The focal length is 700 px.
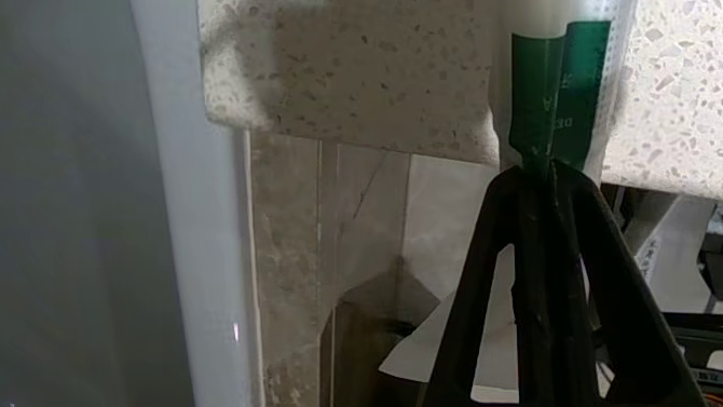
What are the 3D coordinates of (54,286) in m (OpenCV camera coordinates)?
(-0.514, 0.144, 1.300)

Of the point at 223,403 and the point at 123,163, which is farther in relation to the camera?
the point at 123,163

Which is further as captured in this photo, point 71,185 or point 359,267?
point 71,185

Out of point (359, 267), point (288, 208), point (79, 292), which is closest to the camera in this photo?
point (288, 208)

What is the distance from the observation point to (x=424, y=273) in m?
1.38

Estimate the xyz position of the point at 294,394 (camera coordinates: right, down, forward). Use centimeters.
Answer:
(-7.1, 20.7, 77.9)

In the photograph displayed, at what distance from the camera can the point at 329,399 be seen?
856 mm

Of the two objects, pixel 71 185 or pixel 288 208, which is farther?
pixel 71 185

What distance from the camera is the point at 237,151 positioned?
0.60 m

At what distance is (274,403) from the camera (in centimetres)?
78.9

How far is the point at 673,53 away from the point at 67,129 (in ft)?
3.32

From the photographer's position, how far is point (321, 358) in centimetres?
75.2

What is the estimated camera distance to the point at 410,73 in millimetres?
283

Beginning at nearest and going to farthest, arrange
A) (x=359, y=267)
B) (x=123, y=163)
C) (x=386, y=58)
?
(x=386, y=58)
(x=359, y=267)
(x=123, y=163)

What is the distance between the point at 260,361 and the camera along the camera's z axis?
0.75 meters

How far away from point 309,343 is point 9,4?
63.4 cm

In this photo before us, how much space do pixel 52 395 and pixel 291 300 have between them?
97.3cm

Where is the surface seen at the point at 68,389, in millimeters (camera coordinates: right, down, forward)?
(-553, 359, 1453)

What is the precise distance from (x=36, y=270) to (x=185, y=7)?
0.90 metres

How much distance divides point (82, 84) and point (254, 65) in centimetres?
84.0

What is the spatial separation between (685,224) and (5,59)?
970 mm

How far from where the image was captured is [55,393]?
1.47 metres

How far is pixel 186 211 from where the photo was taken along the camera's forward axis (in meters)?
0.63
